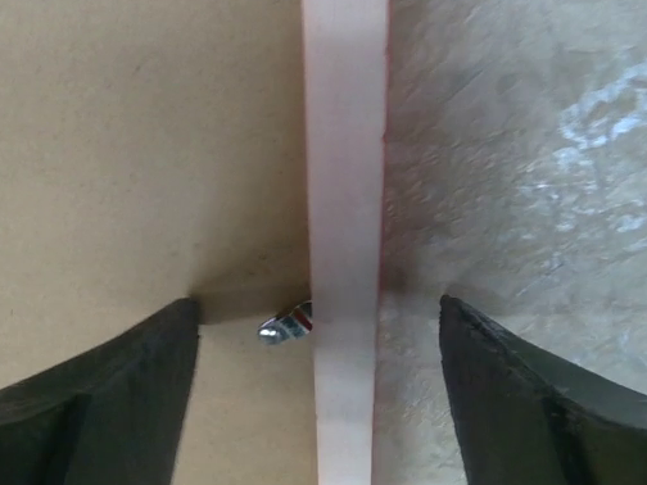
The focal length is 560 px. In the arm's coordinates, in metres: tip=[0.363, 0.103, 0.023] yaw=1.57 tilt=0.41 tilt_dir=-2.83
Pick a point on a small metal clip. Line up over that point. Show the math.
Small metal clip: pixel (288, 325)
Spot straight below the gripper: (318, 306)
Offset right in the picture ≈ -0.009 m
Offset up in the picture ≈ -0.008 m
Picture right, in the arm's axes = (cos(yaw), sin(yaw)) = (cos(1.57), sin(1.57)) = (0.001, 1.000)
Picture up, in the arm's axes = (-sin(yaw), cos(yaw)) = (-1.000, 0.001)
Move = offset right × picture right + offset up × picture up = -0.009 × (0.001, 1.000) + (-0.008) × (-1.000, 0.001) = (0.008, -0.009) m
Goal = tip + move = (0.363, 0.103) + (0.008, -0.009) = (0.371, 0.094) m
Length of the move = √(0.008² + (-0.009)²) = 0.012 m
Already lined up (within 0.02 m)? 0.012 < 0.02, so yes
